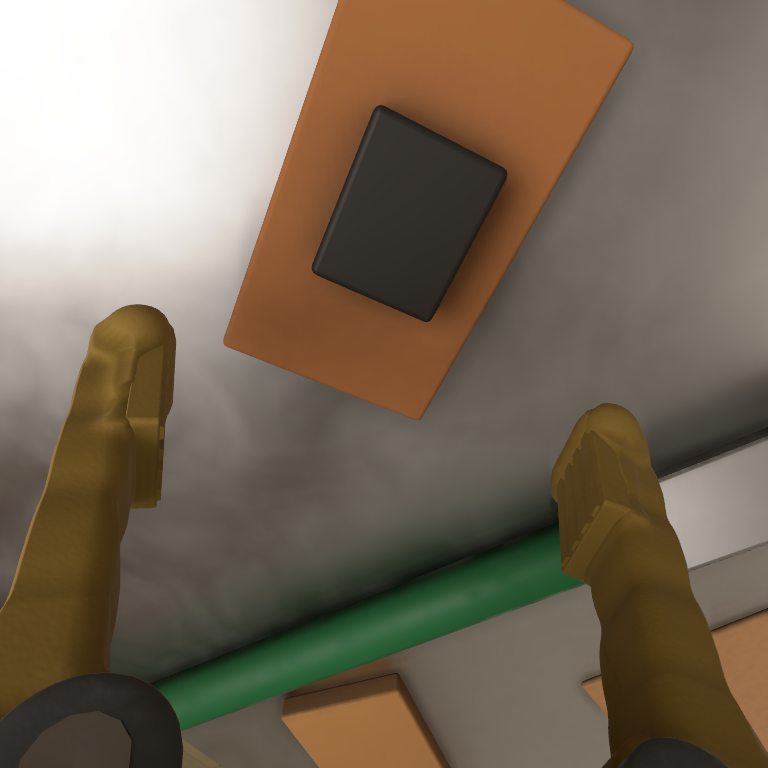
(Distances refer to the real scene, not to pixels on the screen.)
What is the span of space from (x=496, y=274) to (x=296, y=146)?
0.216ft

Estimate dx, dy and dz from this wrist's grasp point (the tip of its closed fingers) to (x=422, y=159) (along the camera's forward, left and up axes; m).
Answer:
(-0.010, -0.010, 0.059)

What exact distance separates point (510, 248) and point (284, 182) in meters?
0.066

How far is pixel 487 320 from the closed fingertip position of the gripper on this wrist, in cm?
7.5

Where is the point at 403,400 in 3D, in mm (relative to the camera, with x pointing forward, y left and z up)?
(175, -6, -5)

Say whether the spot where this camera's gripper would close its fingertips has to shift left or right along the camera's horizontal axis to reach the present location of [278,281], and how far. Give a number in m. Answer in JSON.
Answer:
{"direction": "left", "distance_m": 0.030}

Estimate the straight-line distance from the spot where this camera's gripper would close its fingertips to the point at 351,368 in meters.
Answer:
0.036

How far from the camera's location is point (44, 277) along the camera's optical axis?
18.4cm

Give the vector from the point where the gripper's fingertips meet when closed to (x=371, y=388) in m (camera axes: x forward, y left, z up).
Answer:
(0.037, 0.003, 0.003)

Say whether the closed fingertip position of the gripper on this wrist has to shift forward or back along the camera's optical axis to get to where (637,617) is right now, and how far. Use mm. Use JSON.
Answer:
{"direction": "back", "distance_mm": 51}

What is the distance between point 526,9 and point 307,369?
111mm

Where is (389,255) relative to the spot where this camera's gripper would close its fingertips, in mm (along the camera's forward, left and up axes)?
(1, -3, 38)

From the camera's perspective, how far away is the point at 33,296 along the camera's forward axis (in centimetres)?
18.8

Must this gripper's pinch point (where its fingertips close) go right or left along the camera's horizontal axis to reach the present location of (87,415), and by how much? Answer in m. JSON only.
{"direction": "left", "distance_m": 0.050}

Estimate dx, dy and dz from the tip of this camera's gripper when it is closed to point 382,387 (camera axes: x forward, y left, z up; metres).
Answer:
(0.036, -0.001, 0.004)

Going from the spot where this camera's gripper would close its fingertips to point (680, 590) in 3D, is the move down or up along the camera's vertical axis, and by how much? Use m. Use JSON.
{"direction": "down", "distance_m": 0.030}

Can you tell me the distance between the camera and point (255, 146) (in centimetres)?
16.5

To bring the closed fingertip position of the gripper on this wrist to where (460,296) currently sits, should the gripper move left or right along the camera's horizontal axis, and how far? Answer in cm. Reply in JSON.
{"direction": "right", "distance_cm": 2.4}

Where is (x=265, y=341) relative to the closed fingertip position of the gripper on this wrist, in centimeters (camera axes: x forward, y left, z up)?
(2.8, 3.6, 1.8)

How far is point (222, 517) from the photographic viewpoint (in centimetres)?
23.7
